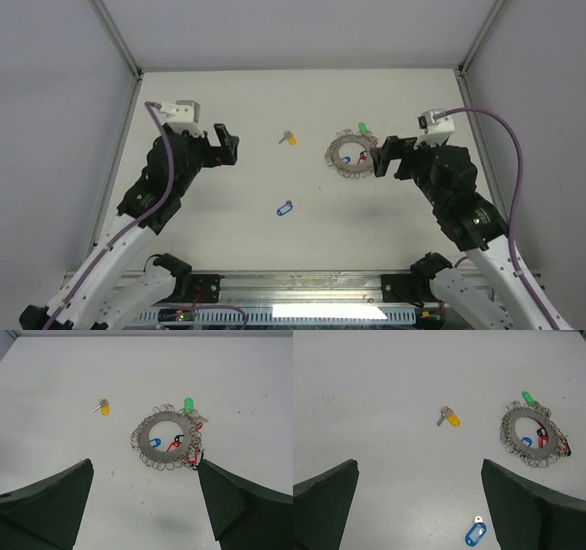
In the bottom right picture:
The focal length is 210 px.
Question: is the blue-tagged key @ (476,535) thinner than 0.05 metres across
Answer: yes

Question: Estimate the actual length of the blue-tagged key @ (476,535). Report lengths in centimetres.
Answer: Roughly 5.0 centimetres.

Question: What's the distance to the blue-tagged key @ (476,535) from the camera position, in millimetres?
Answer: It's 370 millimetres away.

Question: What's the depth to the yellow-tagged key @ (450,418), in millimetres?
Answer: Estimated at 457 millimetres.

